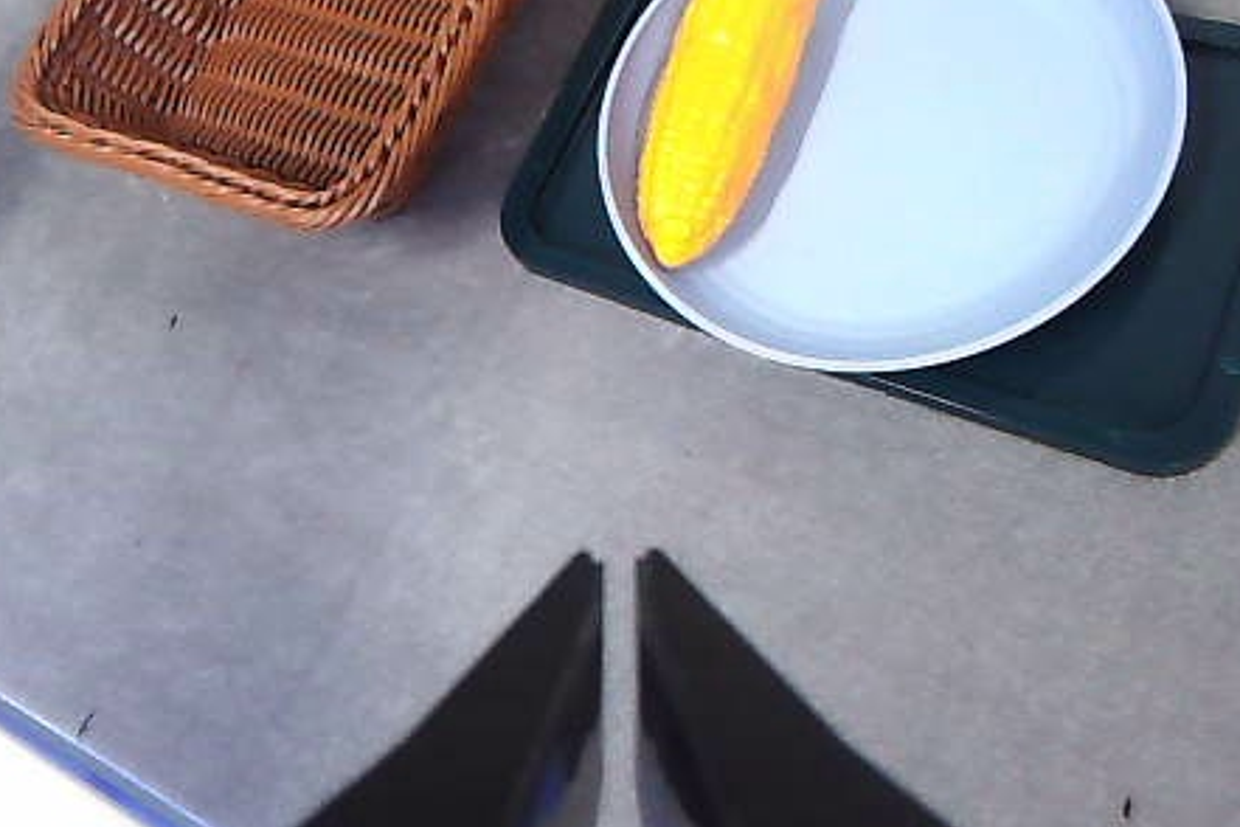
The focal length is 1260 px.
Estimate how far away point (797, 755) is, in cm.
8.2
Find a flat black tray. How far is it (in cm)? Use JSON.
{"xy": [1221, 333], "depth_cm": 39.4}
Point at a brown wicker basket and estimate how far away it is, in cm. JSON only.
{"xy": [293, 37], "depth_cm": 55.6}
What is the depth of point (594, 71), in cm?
51.1
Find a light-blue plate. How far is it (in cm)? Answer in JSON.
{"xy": [985, 119], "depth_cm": 44.7}
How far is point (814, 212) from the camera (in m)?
0.453
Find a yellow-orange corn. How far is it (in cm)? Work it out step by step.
Pixel: (729, 82)
Opposite edges: (665, 69), (781, 111)
Span in the image = sqrt((781 - 665)**2 + (111 - 69)**2) = 123 px
Physical span ~ 4.4 cm
Distance from the camera = focal length * physical span / span in the image = 1260 * 4.4 / 123 = 45.1 cm
